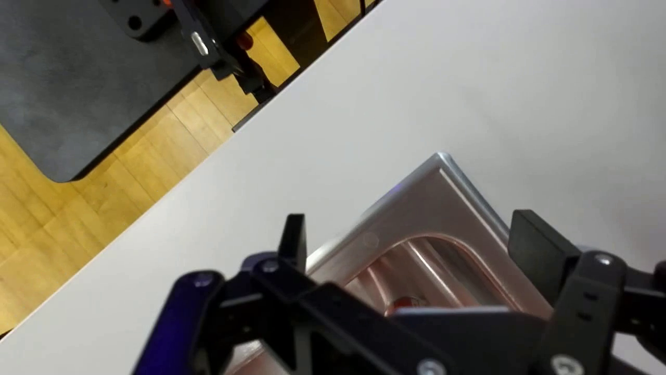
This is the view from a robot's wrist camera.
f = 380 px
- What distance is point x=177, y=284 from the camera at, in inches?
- Approximately 4.2 in.
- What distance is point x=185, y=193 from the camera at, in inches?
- Approximately 11.9 in.
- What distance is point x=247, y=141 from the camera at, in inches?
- Approximately 11.6 in.
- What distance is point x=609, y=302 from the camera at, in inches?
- Approximately 3.6 in.
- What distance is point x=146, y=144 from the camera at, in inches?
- Approximately 58.3 in.
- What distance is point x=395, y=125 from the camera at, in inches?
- Approximately 11.3 in.
